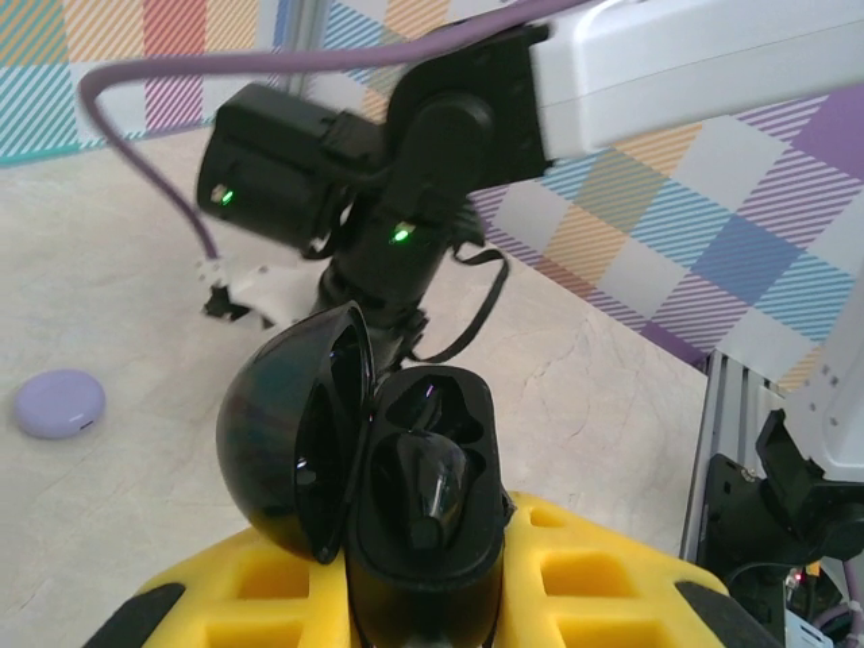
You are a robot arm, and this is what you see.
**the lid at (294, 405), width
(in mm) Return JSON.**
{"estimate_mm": 20}

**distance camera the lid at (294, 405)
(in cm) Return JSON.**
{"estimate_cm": 6.4}

